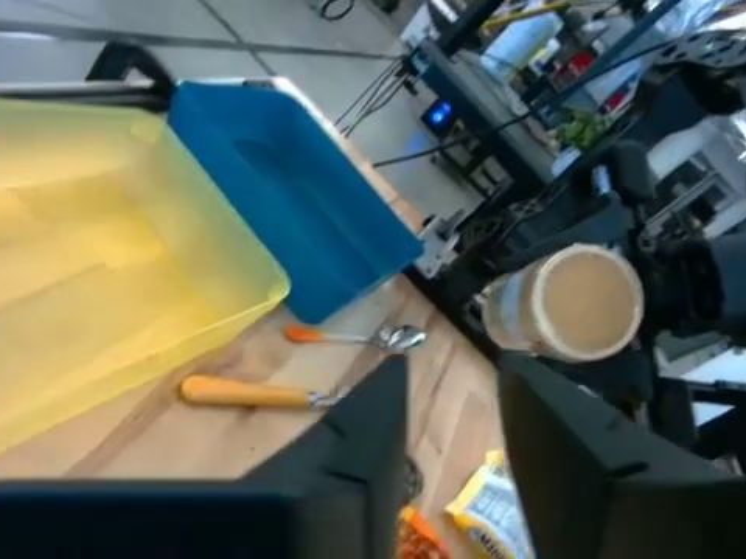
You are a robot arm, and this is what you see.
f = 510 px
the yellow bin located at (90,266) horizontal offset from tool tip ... 23 cm to the left
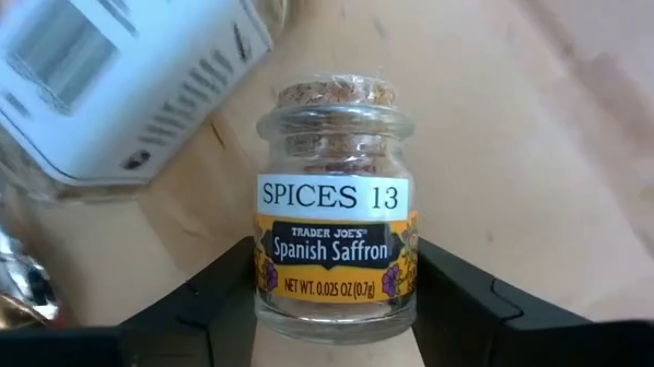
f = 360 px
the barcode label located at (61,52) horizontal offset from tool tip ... 7 cm to the left
